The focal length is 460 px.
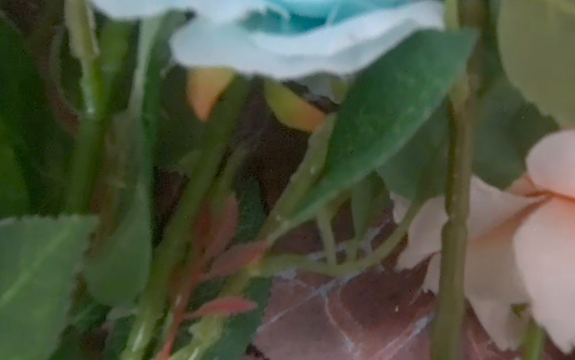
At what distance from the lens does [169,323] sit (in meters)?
0.11

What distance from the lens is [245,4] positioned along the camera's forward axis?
0.222ft

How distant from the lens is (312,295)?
0.13 m

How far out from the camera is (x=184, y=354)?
110mm

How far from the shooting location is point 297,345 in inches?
5.17

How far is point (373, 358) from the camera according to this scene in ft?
0.42
